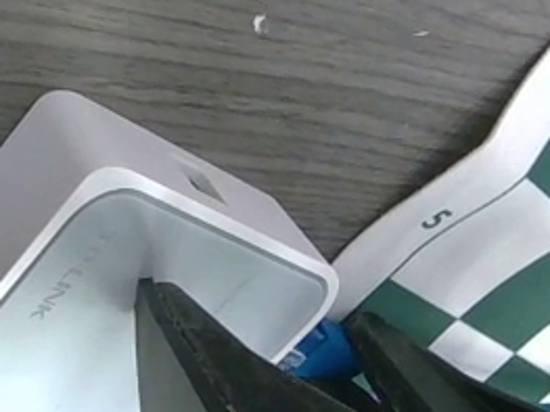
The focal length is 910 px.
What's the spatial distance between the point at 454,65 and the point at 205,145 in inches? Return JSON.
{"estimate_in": 2.1}
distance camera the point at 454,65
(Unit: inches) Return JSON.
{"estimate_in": 7.4}
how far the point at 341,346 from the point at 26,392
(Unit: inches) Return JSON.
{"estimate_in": 3.4}
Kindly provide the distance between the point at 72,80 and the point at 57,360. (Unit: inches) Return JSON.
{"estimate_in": 1.9}
